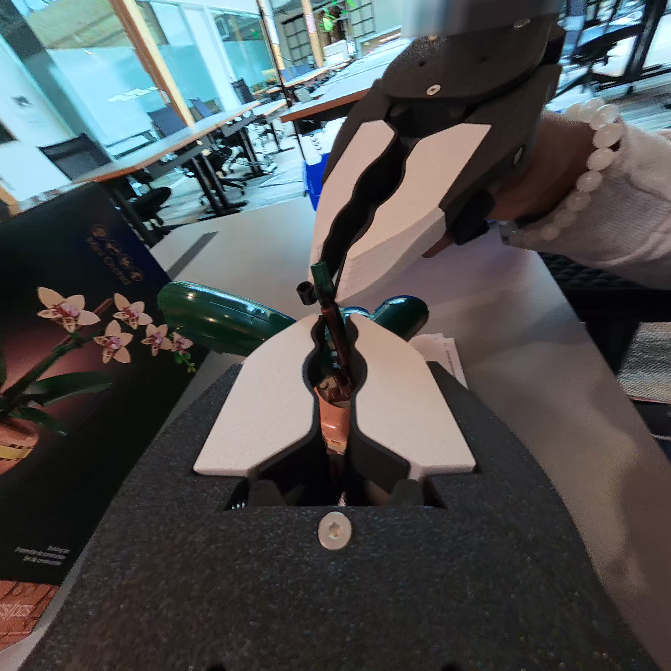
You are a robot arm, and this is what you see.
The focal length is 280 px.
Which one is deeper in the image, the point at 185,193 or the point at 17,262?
The point at 185,193.
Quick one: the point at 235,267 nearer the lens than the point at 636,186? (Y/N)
N.
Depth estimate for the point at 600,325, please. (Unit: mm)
Around 355 mm.
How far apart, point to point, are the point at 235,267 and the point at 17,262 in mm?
Around 327 mm.
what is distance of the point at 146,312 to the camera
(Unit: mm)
Around 265 mm.
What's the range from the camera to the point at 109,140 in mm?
Around 4256 mm.
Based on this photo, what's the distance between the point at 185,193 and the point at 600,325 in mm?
Around 5315 mm.
